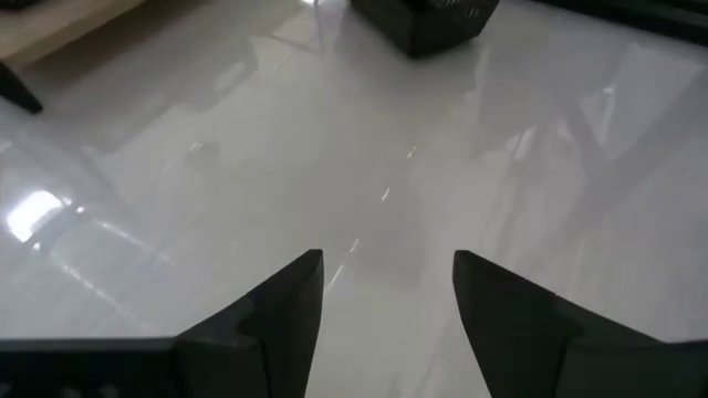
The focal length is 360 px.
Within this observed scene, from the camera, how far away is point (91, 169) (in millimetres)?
269

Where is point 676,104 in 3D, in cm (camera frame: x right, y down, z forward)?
(30.0, -9.2, 33.3)

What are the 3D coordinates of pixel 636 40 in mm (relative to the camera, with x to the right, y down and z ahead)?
(306, -178, 388)

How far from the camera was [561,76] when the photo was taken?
0.35 meters

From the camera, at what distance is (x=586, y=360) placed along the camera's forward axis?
0.174ft

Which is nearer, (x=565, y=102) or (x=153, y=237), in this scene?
(x=153, y=237)

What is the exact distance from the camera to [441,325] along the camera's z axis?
0.22m

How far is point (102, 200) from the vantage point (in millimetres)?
255

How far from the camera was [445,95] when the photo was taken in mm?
333

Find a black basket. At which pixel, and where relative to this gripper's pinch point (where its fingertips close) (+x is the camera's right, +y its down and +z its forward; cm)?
(426, 20), offset (5.0, -17.8, 20.2)

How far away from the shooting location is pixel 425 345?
0.693 ft

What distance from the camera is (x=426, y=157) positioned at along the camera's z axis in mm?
292

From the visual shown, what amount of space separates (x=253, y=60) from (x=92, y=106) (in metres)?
0.15

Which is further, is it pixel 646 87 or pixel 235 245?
pixel 646 87

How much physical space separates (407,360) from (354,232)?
0.291ft

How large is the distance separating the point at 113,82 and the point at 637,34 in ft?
1.79

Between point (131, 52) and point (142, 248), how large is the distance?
0.23m
